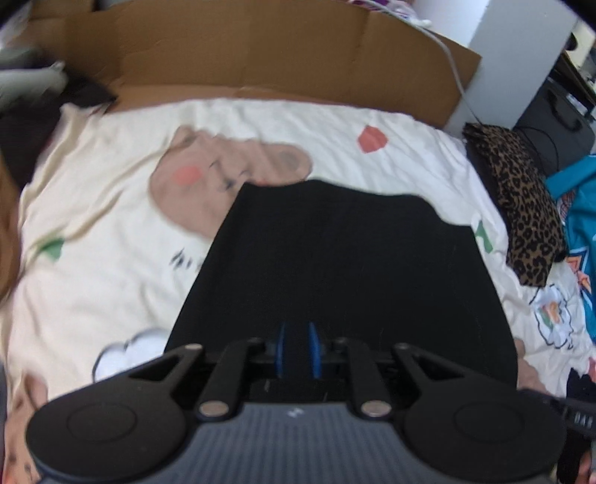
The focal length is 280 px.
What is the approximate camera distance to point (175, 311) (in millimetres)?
222

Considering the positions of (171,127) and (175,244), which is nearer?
(175,244)

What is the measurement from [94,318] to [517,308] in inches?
19.62

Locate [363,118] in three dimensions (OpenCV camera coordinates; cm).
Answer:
(10.9, -24.4, 41.3)

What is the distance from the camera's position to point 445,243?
29.7cm

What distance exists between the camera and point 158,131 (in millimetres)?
328

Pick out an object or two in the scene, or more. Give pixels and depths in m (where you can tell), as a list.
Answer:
- leopard-print cloth [525,209]
- brown cardboard sheet [261,56]: 0.408 m
- black garment [343,261]: 0.261 m
- cream bed sheet [112,283]: 0.222 m

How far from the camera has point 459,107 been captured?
43.7 cm

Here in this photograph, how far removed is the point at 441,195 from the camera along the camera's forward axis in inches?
14.04

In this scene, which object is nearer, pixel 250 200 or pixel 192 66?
pixel 250 200

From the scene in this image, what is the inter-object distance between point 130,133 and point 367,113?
1.276 feet

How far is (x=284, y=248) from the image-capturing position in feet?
0.846

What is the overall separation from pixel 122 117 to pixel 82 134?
7.4 cm

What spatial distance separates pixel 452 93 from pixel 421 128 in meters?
0.139

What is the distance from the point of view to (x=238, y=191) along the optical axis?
0.286m

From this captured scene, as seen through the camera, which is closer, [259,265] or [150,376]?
[150,376]

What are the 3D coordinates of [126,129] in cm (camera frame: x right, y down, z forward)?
(-26.4, -20.2, 32.1)

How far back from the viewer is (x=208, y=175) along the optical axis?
0.992 feet
